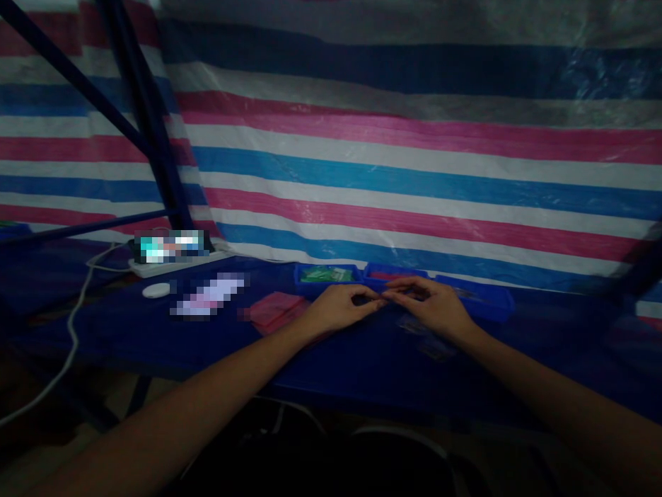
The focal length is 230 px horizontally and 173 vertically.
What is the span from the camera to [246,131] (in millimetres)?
531

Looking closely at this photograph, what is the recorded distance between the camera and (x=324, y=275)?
1.671 ft

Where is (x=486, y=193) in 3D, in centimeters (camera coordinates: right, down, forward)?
(37.6, -17.4, 54.0)

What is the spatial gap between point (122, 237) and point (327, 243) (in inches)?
29.12

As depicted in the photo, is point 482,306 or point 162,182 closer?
point 482,306

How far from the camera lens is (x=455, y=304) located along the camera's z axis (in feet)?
1.057

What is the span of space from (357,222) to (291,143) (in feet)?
0.937

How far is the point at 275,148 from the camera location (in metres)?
0.542

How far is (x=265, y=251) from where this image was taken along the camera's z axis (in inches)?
28.34

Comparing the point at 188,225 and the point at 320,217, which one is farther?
the point at 188,225

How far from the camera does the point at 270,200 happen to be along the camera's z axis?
59.2 cm

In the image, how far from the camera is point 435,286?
0.336 metres

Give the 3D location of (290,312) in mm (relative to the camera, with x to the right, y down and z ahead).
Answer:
(-74, 154, 422)

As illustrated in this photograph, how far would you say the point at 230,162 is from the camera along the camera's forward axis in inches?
23.30

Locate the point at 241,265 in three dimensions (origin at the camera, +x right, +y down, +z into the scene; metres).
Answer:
(-0.283, 0.070, 0.744)

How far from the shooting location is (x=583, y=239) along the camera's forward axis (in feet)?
1.630

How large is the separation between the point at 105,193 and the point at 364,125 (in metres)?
0.751

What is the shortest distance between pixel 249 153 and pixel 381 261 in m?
0.482

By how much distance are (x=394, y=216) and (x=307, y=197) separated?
231 mm

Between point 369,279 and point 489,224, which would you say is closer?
point 369,279

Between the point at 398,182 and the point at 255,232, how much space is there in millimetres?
434
